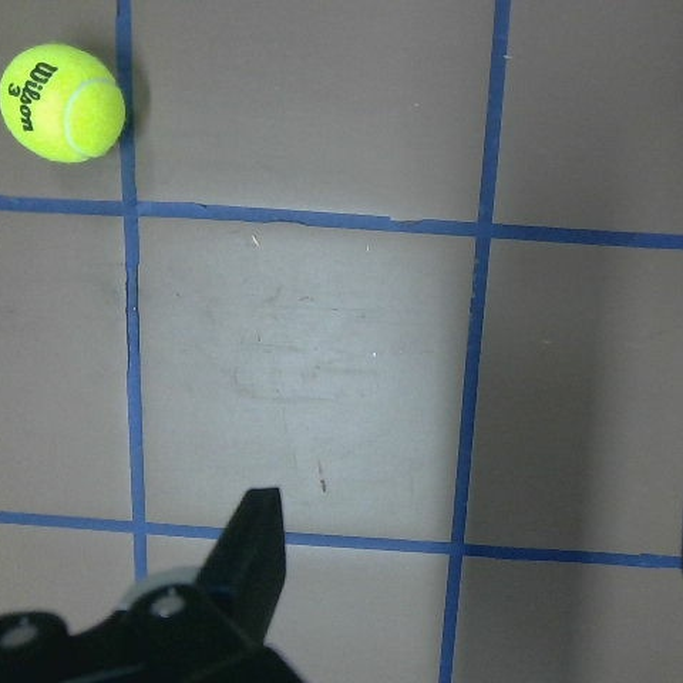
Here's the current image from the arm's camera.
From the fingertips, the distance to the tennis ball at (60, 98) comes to 0.353 m.
